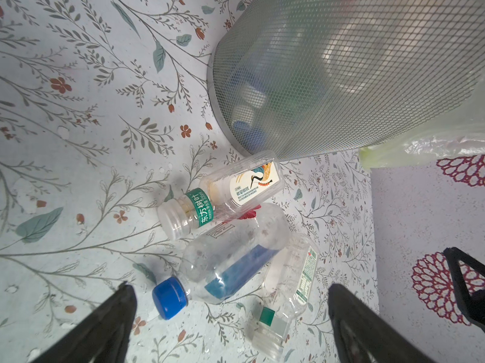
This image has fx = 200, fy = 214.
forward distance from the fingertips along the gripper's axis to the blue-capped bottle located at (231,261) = 9.0 centimetres.
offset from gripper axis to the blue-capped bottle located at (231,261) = 0.2 centimetres left, 7.5 centimetres down.
